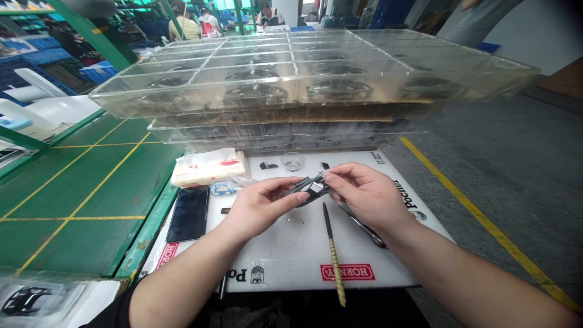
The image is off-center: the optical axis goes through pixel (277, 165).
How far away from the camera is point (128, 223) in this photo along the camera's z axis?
1.151 feet

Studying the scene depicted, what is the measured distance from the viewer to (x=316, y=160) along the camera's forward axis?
0.42 m

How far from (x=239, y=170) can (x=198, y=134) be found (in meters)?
0.14

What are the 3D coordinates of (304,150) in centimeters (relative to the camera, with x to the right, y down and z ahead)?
(8.4, -6.1, 44.3)

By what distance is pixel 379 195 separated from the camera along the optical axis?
0.625 feet

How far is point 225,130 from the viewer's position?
11.80 inches

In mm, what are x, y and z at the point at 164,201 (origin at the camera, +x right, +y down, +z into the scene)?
(-298, 126, 380)

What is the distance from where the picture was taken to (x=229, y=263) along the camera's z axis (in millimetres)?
215

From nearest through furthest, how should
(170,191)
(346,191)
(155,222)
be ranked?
1. (346,191)
2. (155,222)
3. (170,191)

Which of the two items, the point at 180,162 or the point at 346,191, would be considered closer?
the point at 346,191

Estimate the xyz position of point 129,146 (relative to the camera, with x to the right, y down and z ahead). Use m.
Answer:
(-0.572, -0.098, 0.555)

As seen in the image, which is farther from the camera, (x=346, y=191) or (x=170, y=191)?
(x=170, y=191)

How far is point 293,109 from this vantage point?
262mm

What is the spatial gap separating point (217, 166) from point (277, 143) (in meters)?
0.17

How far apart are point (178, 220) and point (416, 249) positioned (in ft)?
1.41

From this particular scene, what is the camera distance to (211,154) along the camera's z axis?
1.124 ft

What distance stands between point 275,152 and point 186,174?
25.1 centimetres

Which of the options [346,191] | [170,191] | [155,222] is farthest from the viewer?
[170,191]

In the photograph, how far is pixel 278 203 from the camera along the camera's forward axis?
0.20 metres

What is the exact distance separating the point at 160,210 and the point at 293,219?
13.15 inches

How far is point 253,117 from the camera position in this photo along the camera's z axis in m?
0.27

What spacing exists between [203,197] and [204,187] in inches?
1.34
